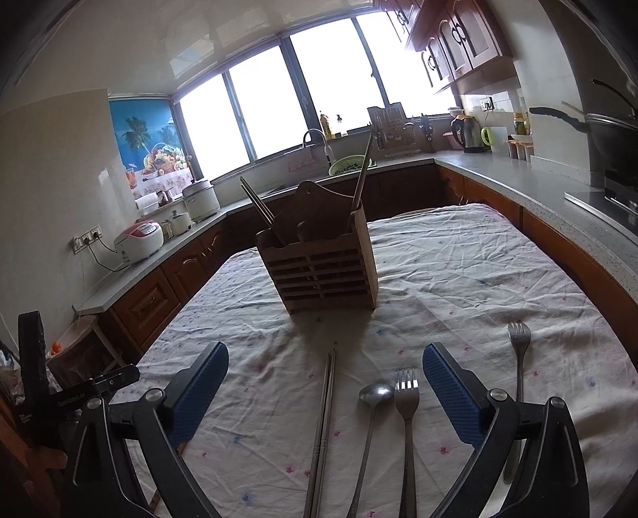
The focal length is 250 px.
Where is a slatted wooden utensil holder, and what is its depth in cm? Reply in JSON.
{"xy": [326, 270], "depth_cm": 33.0}
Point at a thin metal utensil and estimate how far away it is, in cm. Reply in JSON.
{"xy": [519, 333], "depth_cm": 20.0}
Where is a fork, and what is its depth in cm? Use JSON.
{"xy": [406, 389], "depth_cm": 20.1}
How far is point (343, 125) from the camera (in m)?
1.759
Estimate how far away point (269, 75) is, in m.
1.691
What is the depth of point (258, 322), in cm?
39.5
